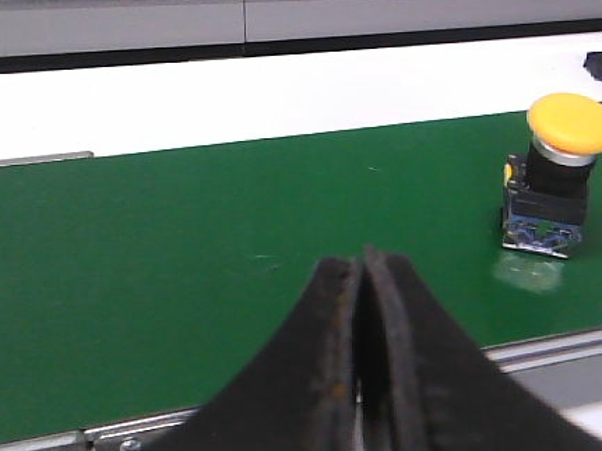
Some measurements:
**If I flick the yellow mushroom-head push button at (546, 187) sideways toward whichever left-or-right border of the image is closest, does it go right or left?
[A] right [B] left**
A

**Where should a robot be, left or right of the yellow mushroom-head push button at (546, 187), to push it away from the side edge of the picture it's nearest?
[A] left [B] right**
B

